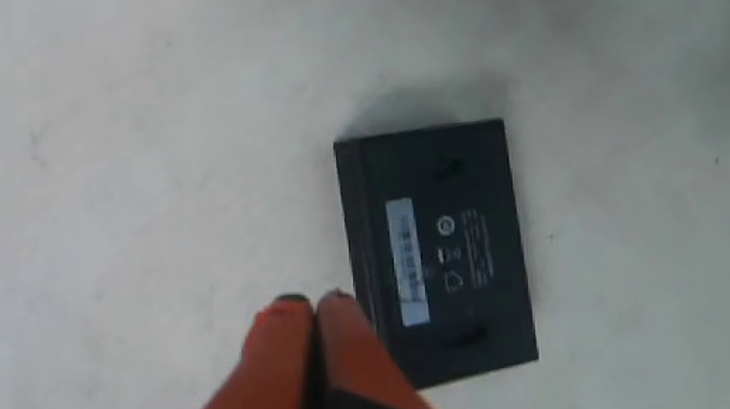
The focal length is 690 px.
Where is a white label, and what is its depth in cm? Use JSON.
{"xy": [400, 210], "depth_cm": 21.5}
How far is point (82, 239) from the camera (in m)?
0.209
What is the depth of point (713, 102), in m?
0.282
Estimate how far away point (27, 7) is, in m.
0.208
